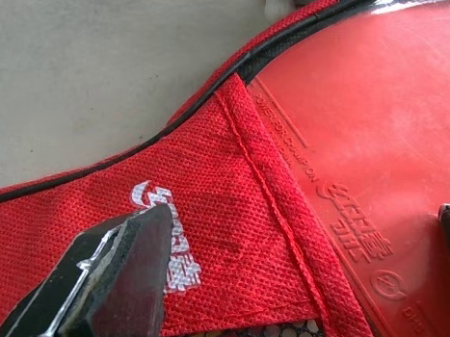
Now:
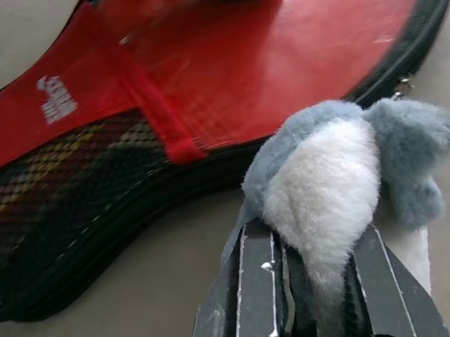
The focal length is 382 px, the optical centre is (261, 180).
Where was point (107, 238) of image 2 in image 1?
out of view
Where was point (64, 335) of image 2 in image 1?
out of view
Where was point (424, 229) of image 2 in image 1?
out of view
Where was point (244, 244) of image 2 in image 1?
on the gripper
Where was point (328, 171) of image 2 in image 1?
out of view
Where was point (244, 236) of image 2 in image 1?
on the gripper
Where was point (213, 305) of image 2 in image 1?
on the gripper
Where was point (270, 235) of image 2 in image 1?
on the gripper
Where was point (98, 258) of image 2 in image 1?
out of view
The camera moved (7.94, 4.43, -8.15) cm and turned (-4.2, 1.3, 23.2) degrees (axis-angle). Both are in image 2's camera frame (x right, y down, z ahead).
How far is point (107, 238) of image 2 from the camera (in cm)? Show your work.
Same point in image 1: out of view, so can't triangulate
Depth by eye ≈ 15.1 cm
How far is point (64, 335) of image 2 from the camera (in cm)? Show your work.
Same point in image 1: out of view, so can't triangulate
Depth by eye ≈ 14.8 cm
